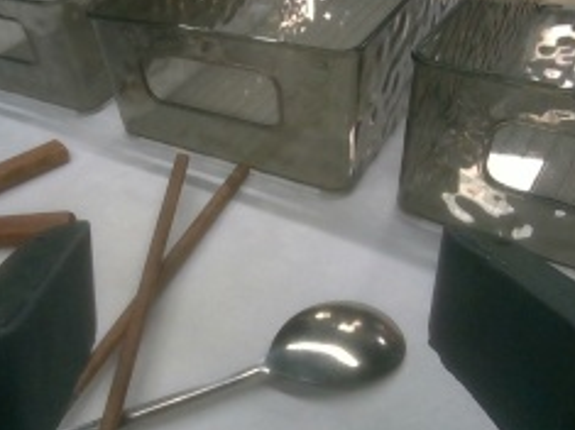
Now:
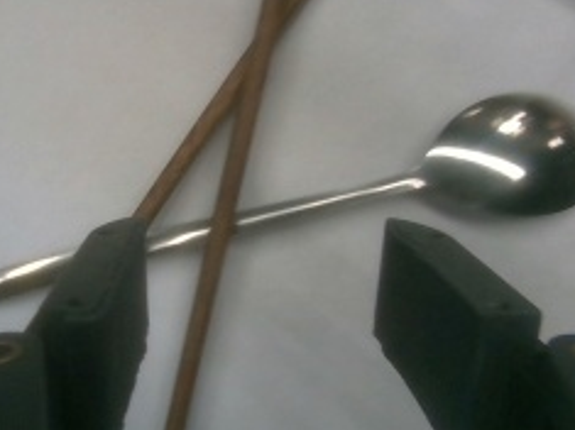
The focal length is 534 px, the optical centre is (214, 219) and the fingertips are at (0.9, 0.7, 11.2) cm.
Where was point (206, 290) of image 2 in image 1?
out of view
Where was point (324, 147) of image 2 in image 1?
[194, 355]
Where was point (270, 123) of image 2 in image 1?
[153, 343]
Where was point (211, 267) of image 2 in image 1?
out of view
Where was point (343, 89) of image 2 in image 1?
[208, 314]
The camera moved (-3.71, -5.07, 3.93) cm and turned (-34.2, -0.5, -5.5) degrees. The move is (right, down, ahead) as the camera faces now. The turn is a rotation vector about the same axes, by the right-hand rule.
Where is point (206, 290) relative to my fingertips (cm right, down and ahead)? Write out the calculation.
Same point in image 1: out of view, so can't triangulate
Estimated depth ≈ 15.0 cm
Right of the camera = (x - centre x) * depth / focal length = (206 - 214) * 15.0 / 534 = -0.2 cm
Down from the camera = (y - centre y) * depth / focal length = (290 - 219) * 15.0 / 534 = 2.0 cm
Offset = (right, down, depth) - fingertips = (-0.2, 2.0, 15.0) - (0.9, 0.7, 11.2) = (-1.1, 1.3, 3.8) cm
Is that point where the fingertips would close? no
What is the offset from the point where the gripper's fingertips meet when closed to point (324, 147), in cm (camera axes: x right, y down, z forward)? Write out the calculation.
Same point in image 1: (194, 355)
Lens distortion: small
Without the rotation = (194, 355) rotated by (34.2, 0.5, 5.5) degrees = (201, 24)
Parallax in x = 201 - 324 = -123 px
Pixels from centre = 201 - 214 = -13 px
Depth = (focal length * move right - pixels from centre * move ahead) / parallax = (534 * (-3.71) - (-13) * 3.93) / (-123) = (-1981.14 - (-51.09)) / (-123) = -1930.05 / (-123) = 15.7 cm
Right of the camera = (x - centre x) * depth / focal length = (324 - 214) * 15.7 / 534 = 3.2 cm
Down from the camera = (y - centre y) * depth / focal length = (147 - 219) * 15.7 / 534 = -2.1 cm
Offset = (right, down, depth) - fingertips = (3.2, -2.1, 15.7) - (0.9, 0.7, 11.2) = (2.3, -2.8, 4.5) cm
Is that point where the fingertips would close? no
